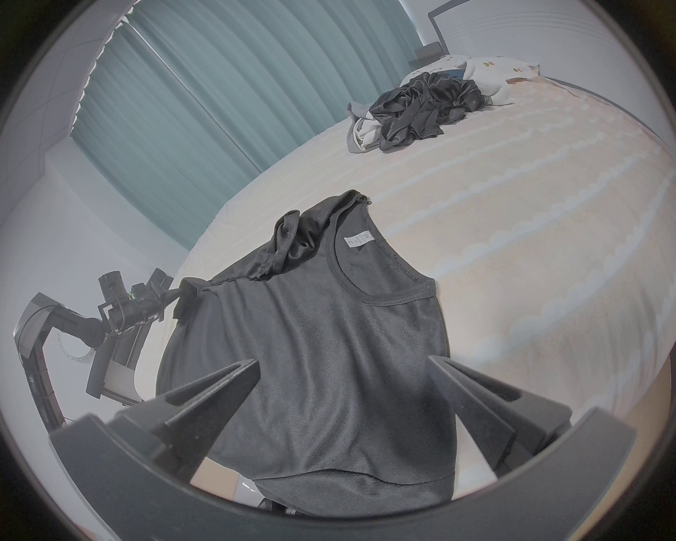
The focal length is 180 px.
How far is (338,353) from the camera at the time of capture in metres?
0.150

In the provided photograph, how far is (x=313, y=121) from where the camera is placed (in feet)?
3.912

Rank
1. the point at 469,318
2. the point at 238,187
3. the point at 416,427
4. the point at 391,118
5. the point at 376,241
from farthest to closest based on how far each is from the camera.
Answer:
the point at 238,187, the point at 391,118, the point at 376,241, the point at 469,318, the point at 416,427

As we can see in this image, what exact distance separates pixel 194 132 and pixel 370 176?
1.837m

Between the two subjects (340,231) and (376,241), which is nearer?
(376,241)

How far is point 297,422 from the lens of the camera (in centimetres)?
12.5

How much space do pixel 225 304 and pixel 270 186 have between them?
56.6cm

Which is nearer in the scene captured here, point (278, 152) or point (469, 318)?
point (469, 318)

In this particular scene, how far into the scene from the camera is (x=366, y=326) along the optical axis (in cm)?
15.2

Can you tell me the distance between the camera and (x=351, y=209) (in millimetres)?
264

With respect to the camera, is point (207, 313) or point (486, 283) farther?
point (207, 313)

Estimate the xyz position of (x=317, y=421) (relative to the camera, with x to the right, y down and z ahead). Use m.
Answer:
(-0.016, 0.121, 0.120)

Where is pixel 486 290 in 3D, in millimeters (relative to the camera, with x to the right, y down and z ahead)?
(115, 15, 116)

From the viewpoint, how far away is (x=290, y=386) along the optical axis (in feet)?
0.492

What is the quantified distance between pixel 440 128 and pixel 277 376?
0.514 metres

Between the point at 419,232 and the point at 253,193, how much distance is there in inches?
34.54

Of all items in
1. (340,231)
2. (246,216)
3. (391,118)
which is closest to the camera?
(340,231)

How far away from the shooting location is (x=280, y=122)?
3.847 feet

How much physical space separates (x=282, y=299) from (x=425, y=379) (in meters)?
0.178

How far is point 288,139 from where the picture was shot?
50.68 inches

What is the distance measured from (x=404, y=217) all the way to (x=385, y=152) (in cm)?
22.7

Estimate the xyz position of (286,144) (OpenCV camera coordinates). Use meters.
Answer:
(-0.429, -1.064, 1.323)

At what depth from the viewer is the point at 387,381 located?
11.7 centimetres
